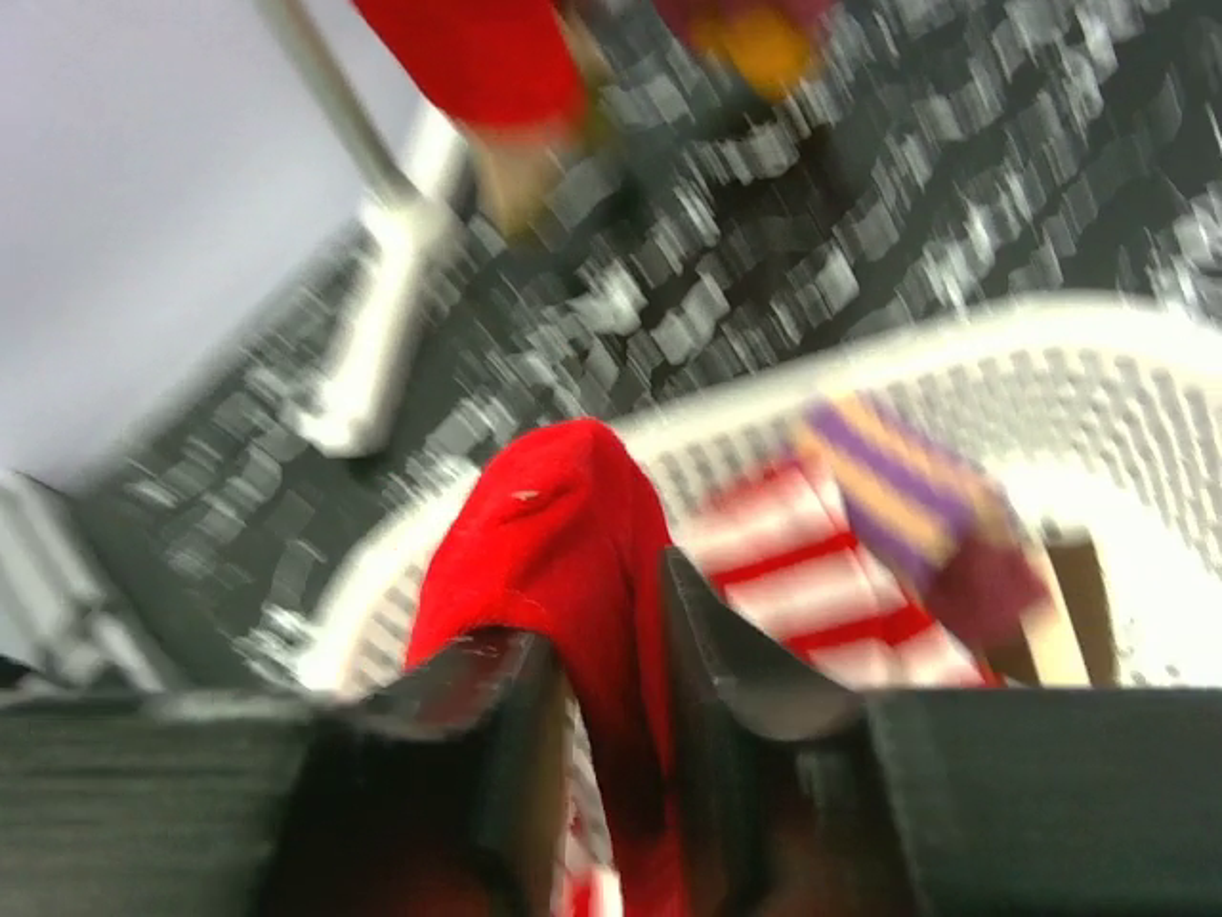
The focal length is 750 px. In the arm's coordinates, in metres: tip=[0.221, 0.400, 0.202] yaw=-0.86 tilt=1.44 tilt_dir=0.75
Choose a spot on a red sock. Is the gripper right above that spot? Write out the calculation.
Red sock: at (554, 545)
Where the gripper would land: (609, 564)
Error right in the image ≈ 0.001 m
Error up in the image ≈ -0.011 m (as if seen from straight overhead; perspective puts the point's pixel above the landing spot)
Image right, in the arm's axes = (cos(yaw), sin(yaw)) = (cos(-0.86), sin(-0.86)) = (0.652, -0.758)
Image up, in the arm's axes = (-sin(yaw), cos(yaw)) = (0.758, 0.652)
Move = error right * image right + error up * image up = 0.001 * (0.652, -0.758) + (-0.011) * (0.758, 0.652) = (-0.008, -0.008) m
Target = tip + move = (0.221, 0.400) + (-0.008, -0.008) = (0.213, 0.392) m
Distance to move = sqrt((-0.008)^2 + (-0.008)^2) = 0.011 m
Lined up (within 0.02 m)? 0.011 < 0.02, so yes
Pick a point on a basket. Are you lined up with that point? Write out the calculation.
Basket: at (1083, 400)
Where the gripper would land: (609, 564)
Error right in the image ≈ 0.148 m
Error up in the image ≈ 0.111 m
Image right, in the arm's axes = (cos(yaw), sin(yaw)) = (cos(-0.86), sin(-0.86)) = (0.652, -0.758)
Image up, in the arm's axes = (-sin(yaw), cos(yaw)) = (0.758, 0.652)
Move = error right * image right + error up * image up = 0.148 * (0.652, -0.758) + 0.111 * (0.758, 0.652) = (0.181, -0.040) m
Target = tip + move = (0.221, 0.400) + (0.181, -0.040) = (0.402, 0.360) m
Distance to move = sqrt(0.181^2 + (-0.040)^2) = 0.185 m
Lined up (within 0.02 m)? 0.185 >= 0.02, so no
